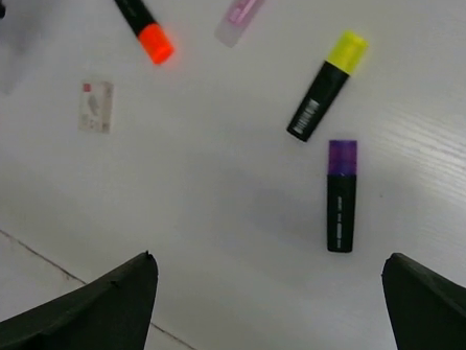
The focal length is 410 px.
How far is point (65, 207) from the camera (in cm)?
48.5
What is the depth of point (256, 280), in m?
0.423
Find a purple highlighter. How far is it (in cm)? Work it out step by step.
Pixel: (343, 165)
Edges: (342, 140), (342, 252)
Apparent span = 252 − 140 = 112 px
Actual span ≈ 10.3 cm
Depth = focal length × actual span ÷ apparent span = 410 × 10.3 ÷ 112 = 37.7 cm
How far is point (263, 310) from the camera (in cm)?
42.3
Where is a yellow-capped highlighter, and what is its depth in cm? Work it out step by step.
Pixel: (343, 61)
Edges: (293, 135), (359, 35)
Apparent span = √((359 − 293)² + (135 − 35)²) = 120 px
Actual span ≈ 10.5 cm
Depth = focal length × actual span ÷ apparent span = 410 × 10.5 ÷ 120 = 35.9 cm
